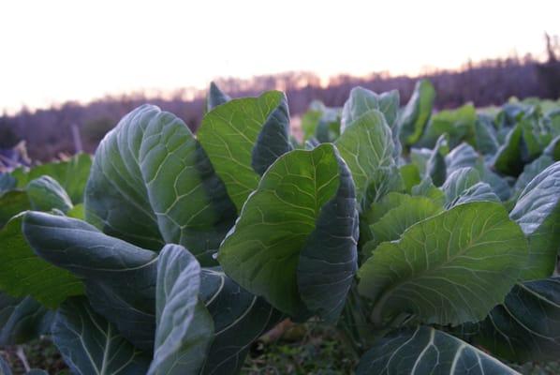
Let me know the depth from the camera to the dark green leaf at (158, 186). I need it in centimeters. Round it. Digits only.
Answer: 120
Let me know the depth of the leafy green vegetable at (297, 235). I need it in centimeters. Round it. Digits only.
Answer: 116
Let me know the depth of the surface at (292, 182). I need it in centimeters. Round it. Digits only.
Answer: 108
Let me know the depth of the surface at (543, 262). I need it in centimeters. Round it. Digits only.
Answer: 124
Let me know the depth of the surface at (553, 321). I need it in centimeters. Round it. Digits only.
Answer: 125
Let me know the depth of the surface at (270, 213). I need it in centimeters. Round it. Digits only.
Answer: 110
